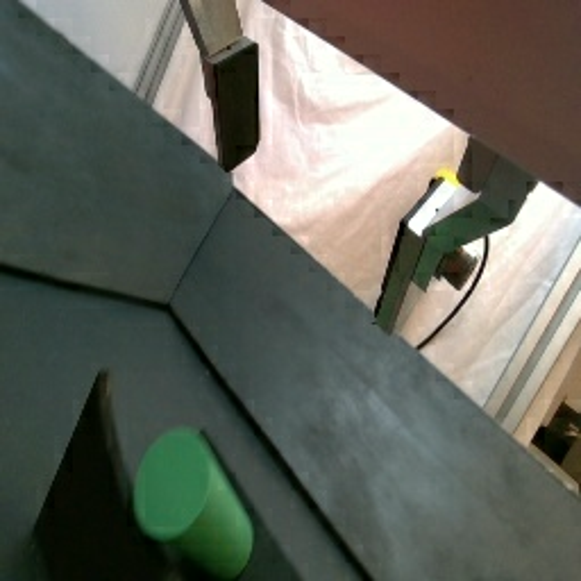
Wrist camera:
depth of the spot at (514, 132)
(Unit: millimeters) 64 mm
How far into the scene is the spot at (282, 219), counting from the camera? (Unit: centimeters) 64.7 cm
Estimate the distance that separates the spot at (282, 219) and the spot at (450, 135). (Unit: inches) 11.4 in
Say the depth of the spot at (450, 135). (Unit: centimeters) 54.0 cm
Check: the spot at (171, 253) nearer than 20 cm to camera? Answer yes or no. no
